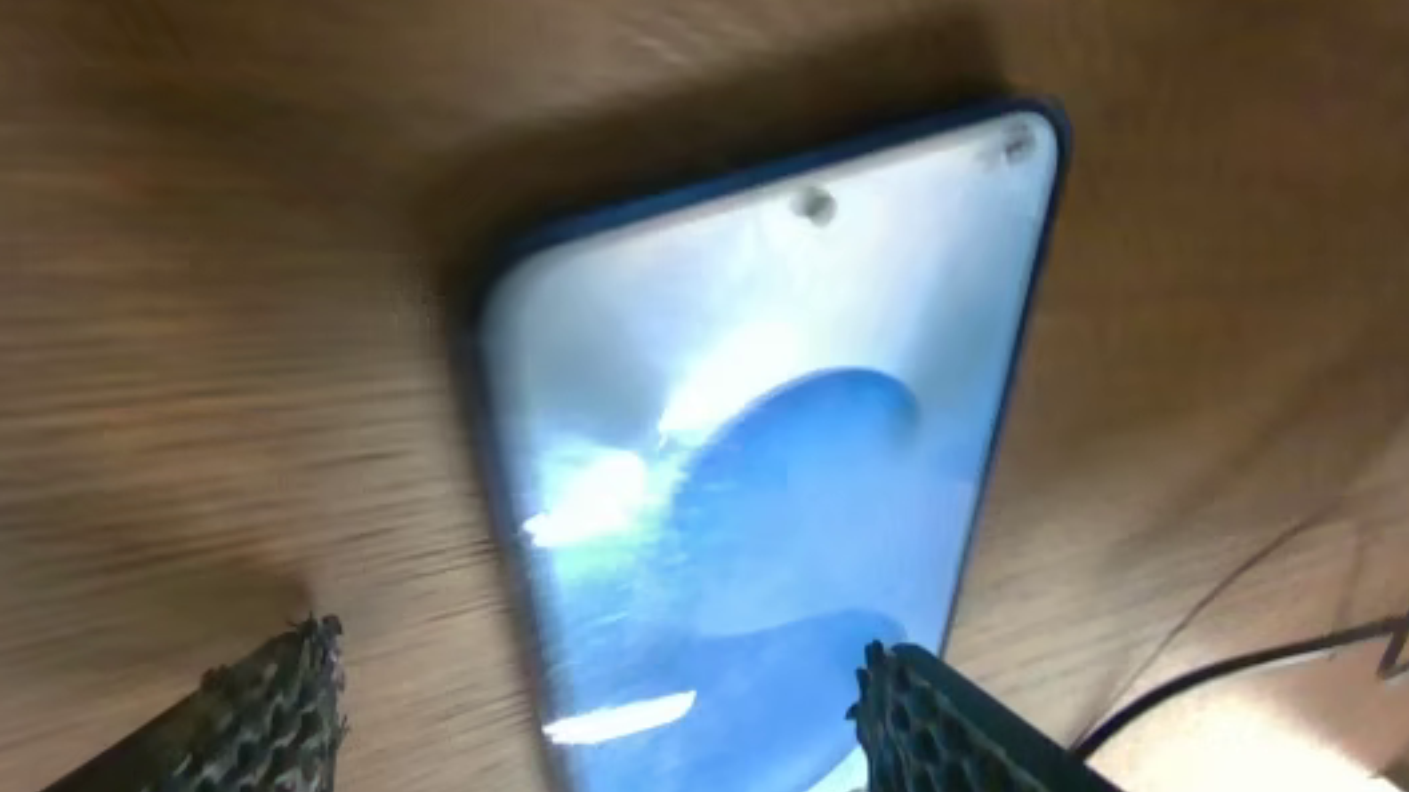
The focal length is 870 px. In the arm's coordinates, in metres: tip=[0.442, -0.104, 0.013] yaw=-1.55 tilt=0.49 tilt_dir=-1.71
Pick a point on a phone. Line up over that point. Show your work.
Phone: pixel (743, 334)
Spot straight below the gripper: (558, 602)
Gap right in the picture: about 0.022 m
Gap up in the picture: about 0.034 m
Picture right, in the arm's axes = (cos(yaw), sin(yaw)) = (cos(-1.55), sin(-1.55)) = (0.021, -1.000)
Picture up, in the arm's axes = (-sin(yaw), cos(yaw)) = (1.000, 0.021)
Move = gap right * picture right + gap up * picture up = 0.022 * (0.021, -1.000) + 0.034 * (1.000, 0.021) = (0.034, -0.021) m
New position = tip + move = (0.442, -0.104) + (0.034, -0.021) = (0.476, -0.125) m
Distance to move = sqrt(0.034^2 + (-0.021)^2) = 0.040 m
Lined up to begin with (within 0.02 m)? 0.040 >= 0.02, so no
